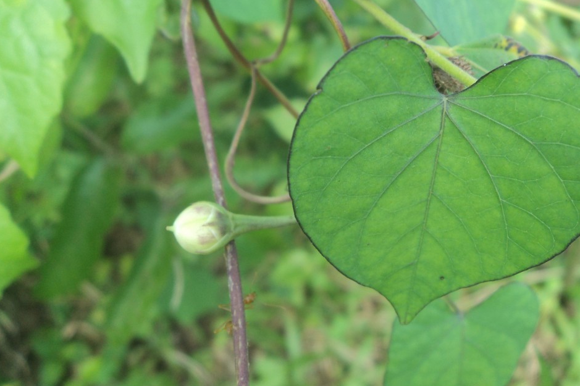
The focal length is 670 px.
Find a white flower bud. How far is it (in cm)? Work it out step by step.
Pixel: (200, 228)
Endpoints: (175, 239), (225, 216)
Span in pixels = √((225 - 175)² + (239 - 216)²) = 55 px
Physical span ≈ 1.1 cm
Distance = focal length × physical span / span in pixels = 670 × 1.1 / 55 = 13.4 cm
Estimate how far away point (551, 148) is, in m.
0.117
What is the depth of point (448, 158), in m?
0.121
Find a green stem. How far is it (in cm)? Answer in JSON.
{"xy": [385, 18], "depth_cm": 14.8}
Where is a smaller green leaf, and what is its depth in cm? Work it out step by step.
Pixel: (81, 229)
Endpoints: (49, 298), (109, 162)
Span in pixels = √((109 - 49)² + (298 - 162)²) = 149 px
Physical span ≈ 5.5 cm
Distance = focal length × physical span / span in pixels = 670 × 5.5 / 149 = 24.7 cm
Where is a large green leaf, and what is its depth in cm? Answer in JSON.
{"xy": [445, 171], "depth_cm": 12.2}
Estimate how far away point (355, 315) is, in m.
0.354
